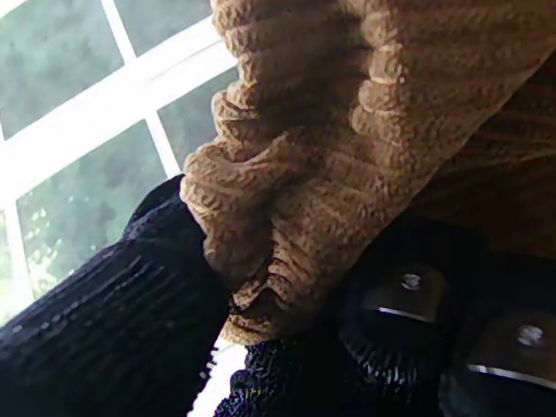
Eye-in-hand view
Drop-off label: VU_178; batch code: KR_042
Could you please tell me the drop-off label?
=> VU_178
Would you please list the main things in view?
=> Brown ribbed fabric, black gripper fingers, a window with white bars
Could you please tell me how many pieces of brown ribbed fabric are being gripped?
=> One
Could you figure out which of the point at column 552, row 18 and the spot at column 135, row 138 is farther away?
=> spot at column 135, row 138
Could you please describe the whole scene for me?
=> A brown, ribbed piece of fabric is bunched up and held between dark, textured gripper fingers. Behind it on the left is a bright window with white bars, with some greenery visible outside.
